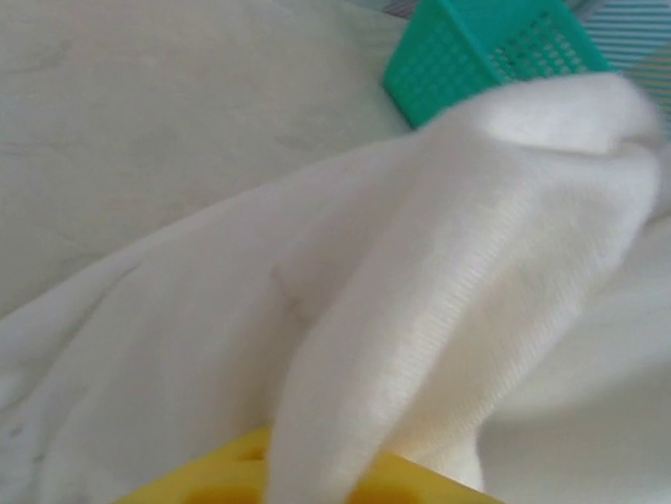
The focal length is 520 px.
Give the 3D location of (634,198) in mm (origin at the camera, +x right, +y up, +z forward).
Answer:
(43, 8, 79)

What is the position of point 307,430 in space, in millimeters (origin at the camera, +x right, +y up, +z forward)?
(-4, -23, 67)

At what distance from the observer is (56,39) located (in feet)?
1.036

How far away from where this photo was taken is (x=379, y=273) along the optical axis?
70 mm

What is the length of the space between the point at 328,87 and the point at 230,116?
0.119 m

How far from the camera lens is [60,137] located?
28.9cm

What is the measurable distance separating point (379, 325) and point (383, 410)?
0.010 metres

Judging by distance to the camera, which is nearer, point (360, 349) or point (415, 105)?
point (360, 349)

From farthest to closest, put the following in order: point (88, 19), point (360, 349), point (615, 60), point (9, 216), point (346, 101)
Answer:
point (615, 60) → point (346, 101) → point (88, 19) → point (9, 216) → point (360, 349)

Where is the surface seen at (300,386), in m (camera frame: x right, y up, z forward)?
(-0.005, -0.018, 0.070)

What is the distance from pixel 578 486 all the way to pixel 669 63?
66.5 cm

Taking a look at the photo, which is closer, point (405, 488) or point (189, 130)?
point (405, 488)

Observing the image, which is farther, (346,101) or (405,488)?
(346,101)

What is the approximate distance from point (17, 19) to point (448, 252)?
34.8 centimetres

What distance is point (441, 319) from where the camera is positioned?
0.221 feet

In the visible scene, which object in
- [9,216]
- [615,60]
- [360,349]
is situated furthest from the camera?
[615,60]

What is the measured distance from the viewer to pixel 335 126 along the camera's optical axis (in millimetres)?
441

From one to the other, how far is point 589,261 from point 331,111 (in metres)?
0.392

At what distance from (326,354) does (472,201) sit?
0.027 metres

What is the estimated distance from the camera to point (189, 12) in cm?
39.7

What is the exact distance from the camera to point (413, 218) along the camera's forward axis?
0.071 meters

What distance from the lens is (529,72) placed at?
631mm

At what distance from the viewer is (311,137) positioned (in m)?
0.417
